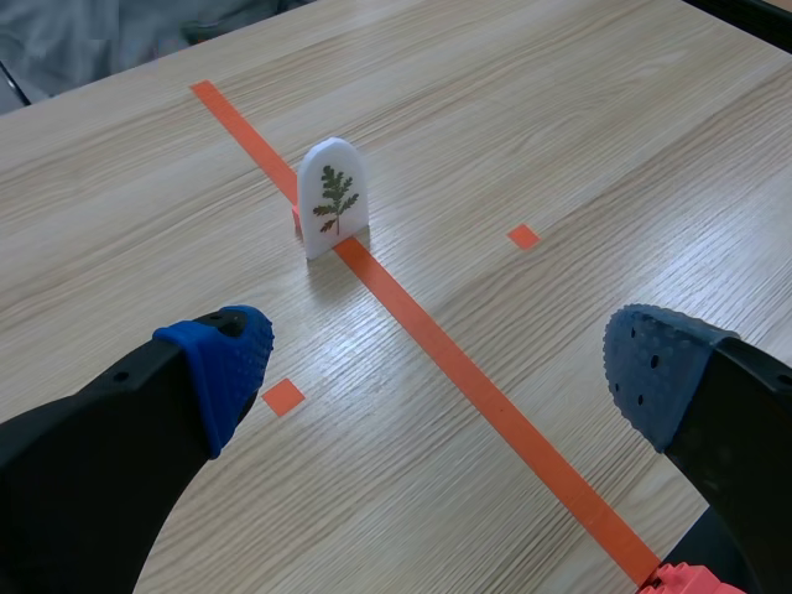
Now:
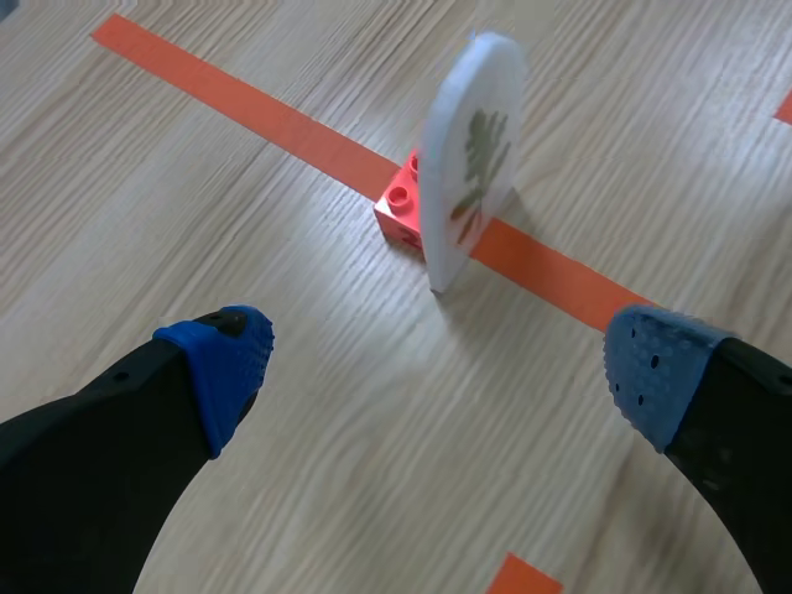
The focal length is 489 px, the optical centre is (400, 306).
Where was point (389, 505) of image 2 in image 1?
hidden
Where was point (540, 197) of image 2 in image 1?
[380, 233]
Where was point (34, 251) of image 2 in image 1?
[109, 178]
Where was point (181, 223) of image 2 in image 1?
[196, 189]
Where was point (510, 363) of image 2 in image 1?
[328, 299]
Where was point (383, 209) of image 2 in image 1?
[293, 208]
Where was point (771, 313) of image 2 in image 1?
[460, 314]
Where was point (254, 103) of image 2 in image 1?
[261, 147]
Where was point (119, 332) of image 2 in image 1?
[138, 229]
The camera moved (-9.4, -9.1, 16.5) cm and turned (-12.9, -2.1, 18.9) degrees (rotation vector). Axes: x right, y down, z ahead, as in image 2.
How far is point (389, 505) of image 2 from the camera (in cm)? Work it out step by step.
In image 1: hidden, so can't triangulate
Depth ≈ 17.9 cm
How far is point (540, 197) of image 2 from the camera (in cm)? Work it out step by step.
In image 1: (380, 233)
Lens distortion: small
With the camera's turn undone = (380, 233) rotated by (12.9, 2.1, -18.9) degrees = (354, 125)
Parallax in x = 354 − 540 = -186 px
Pixels from centre = 354 − 400 = -46 px
Depth = (focal length × move right − pixels from centre × move ahead) ÷ parallax = (489 × (-9.4) − (-46) × 16.5) ÷ (-186) = (-4596.6 − (-759)) ÷ (-186) = -3837.6 ÷ (-186) = 20.6 cm
